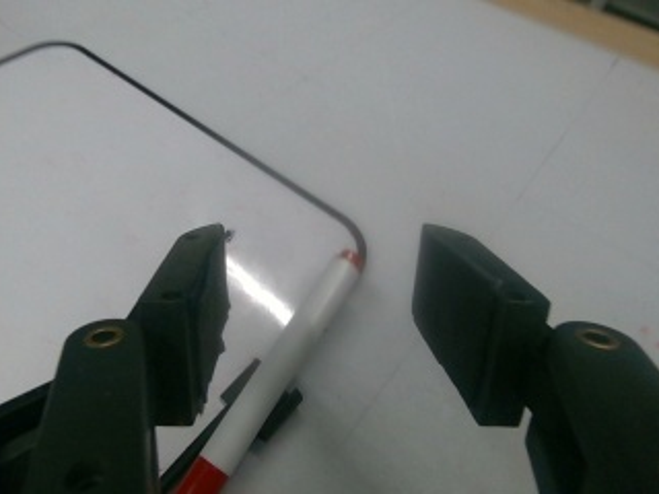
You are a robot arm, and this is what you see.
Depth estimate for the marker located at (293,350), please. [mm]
That's 141 mm.
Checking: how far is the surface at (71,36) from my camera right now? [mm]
Somewhere near 228 mm.
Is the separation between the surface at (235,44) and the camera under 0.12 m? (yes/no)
No
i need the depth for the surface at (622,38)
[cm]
That's 31.4 cm.
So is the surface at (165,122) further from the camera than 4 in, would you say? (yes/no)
Yes
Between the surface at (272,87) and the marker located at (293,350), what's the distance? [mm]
Straight line: 141 mm.
